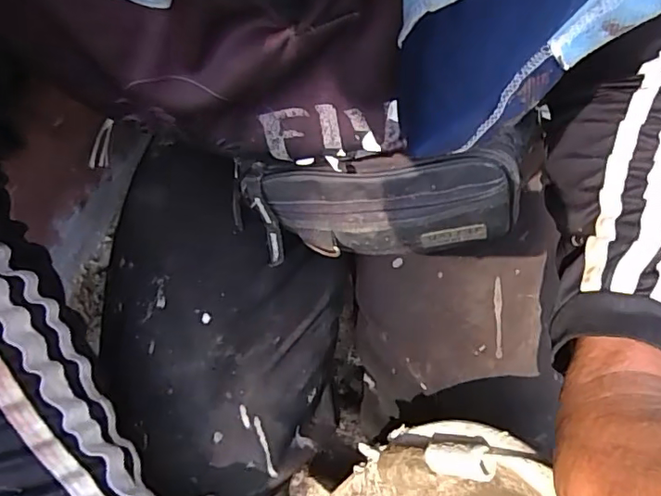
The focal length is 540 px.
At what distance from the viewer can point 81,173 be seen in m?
0.518

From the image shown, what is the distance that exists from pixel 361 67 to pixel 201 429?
23.4 cm

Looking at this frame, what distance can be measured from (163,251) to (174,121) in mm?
154

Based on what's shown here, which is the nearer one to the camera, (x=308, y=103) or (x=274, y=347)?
(x=308, y=103)

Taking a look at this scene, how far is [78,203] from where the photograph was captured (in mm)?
538

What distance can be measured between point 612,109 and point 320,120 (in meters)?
0.172

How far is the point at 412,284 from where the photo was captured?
0.435 metres

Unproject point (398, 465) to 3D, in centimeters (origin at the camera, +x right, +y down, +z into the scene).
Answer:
(3.8, 12.0, 31.1)

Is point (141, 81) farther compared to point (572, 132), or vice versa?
point (572, 132)

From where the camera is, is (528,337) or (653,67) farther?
(528,337)

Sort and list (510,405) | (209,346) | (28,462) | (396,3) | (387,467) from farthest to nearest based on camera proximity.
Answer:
1. (510,405)
2. (209,346)
3. (387,467)
4. (28,462)
5. (396,3)

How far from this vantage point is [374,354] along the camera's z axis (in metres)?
0.457

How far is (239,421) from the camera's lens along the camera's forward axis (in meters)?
0.352

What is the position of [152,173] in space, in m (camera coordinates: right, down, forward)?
(-0.143, -0.061, 0.446)

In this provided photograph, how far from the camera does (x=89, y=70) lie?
0.239 metres

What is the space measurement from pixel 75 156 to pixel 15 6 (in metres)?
0.325

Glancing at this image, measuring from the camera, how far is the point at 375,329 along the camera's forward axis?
45.7 centimetres

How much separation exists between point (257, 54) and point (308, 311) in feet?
0.703

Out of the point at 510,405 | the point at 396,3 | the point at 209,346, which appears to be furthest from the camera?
the point at 510,405

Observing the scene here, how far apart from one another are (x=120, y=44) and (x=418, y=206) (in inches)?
7.87

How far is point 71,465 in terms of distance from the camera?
28.1cm

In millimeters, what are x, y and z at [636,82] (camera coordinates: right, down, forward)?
(179, -97, 298)

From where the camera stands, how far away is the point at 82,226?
0.565m
